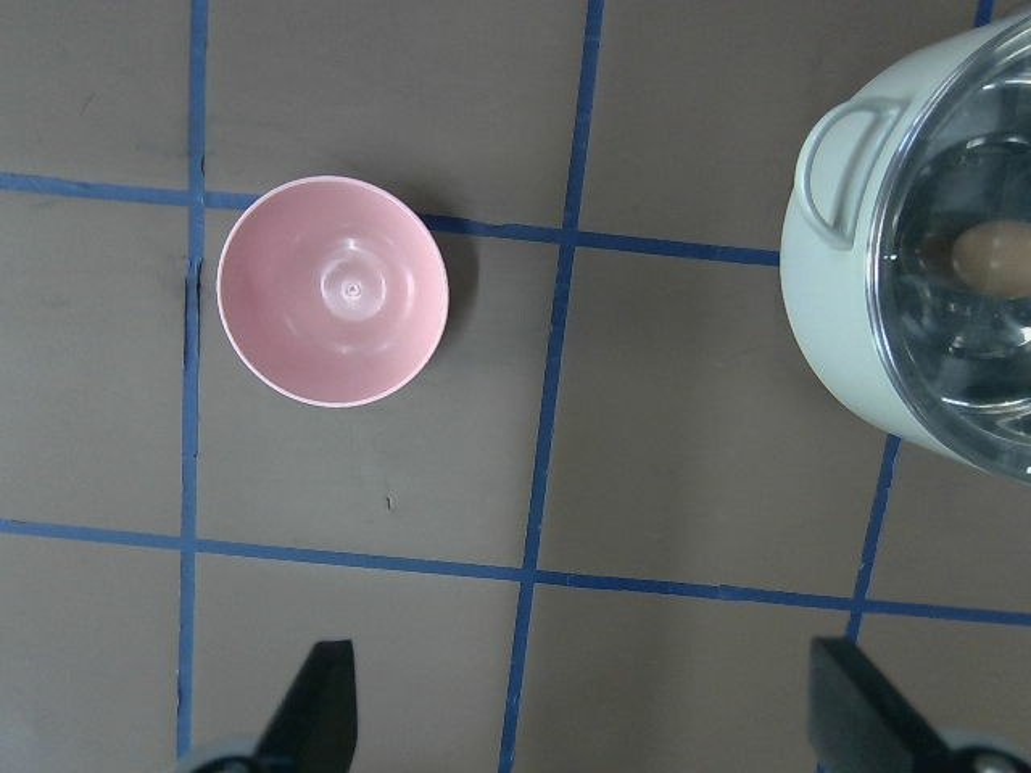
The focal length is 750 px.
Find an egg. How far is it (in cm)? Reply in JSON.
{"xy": [989, 250], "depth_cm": 42.6}
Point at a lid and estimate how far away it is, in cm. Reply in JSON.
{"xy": [951, 269], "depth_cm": 44.0}
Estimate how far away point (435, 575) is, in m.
0.528
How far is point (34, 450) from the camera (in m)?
0.507
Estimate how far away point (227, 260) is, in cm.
42.9
